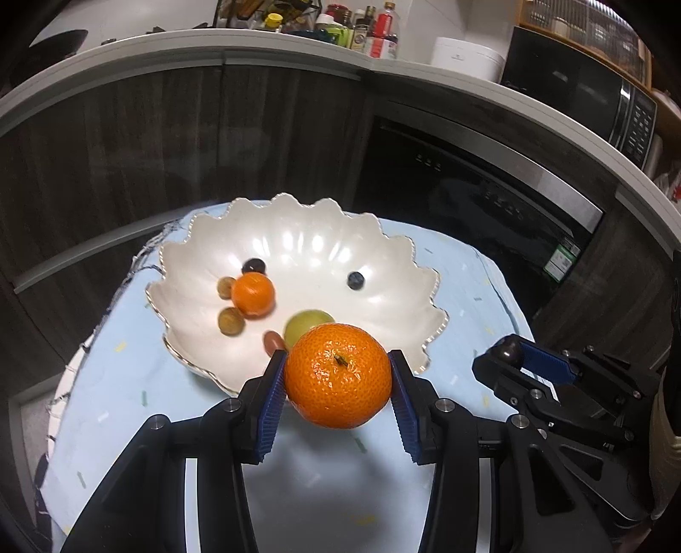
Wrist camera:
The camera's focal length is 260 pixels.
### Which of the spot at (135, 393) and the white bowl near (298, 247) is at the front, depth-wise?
The spot at (135, 393) is nearer the lens.

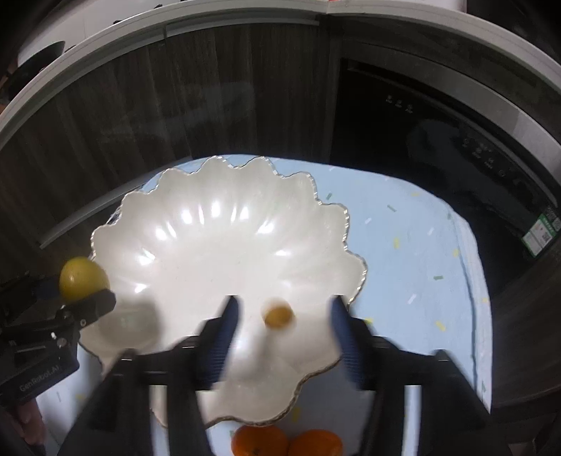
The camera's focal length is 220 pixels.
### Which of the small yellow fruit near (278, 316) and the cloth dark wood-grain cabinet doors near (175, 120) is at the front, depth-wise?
The small yellow fruit is nearer the lens.

